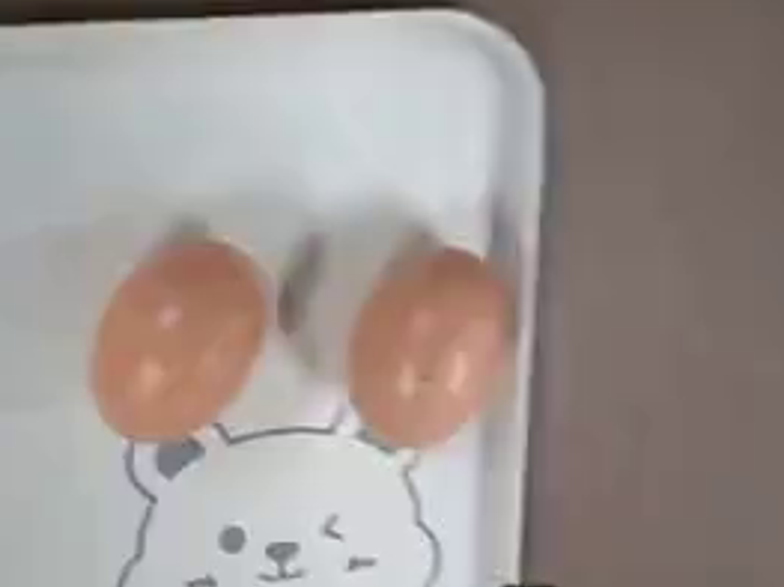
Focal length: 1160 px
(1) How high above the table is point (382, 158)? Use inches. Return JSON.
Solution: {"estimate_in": 0.0}
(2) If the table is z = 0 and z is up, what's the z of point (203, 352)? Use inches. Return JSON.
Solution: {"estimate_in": 1.3}
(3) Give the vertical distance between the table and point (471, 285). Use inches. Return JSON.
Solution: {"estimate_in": 0.9}
